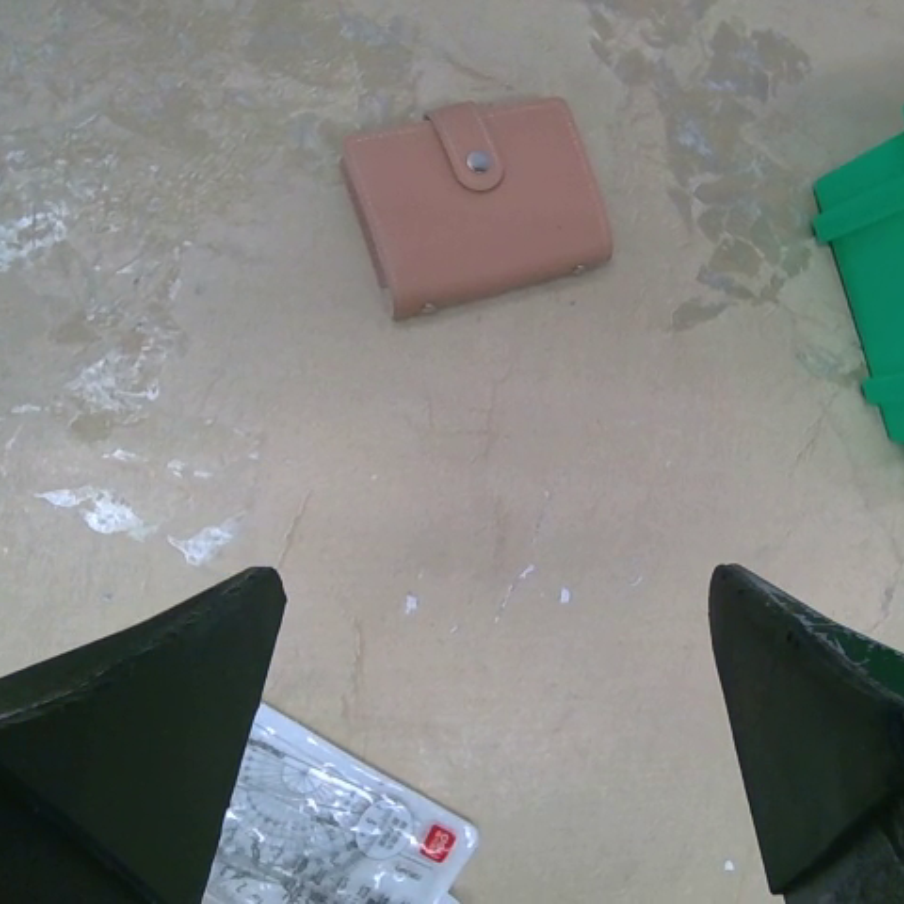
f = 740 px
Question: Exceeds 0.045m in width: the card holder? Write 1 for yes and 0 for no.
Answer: 1

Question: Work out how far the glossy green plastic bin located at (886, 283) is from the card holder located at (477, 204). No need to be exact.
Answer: roughly 0.21m

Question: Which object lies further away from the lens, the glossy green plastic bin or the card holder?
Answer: the glossy green plastic bin

